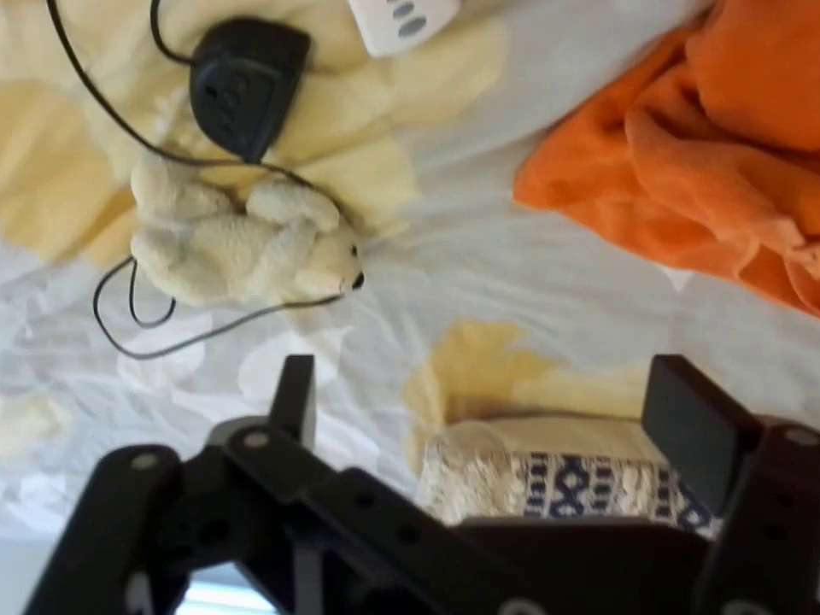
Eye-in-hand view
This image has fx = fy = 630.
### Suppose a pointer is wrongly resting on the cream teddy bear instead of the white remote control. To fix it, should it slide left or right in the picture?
Right.

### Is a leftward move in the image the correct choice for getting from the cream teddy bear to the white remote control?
No.

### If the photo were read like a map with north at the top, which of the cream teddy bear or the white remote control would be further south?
The cream teddy bear.

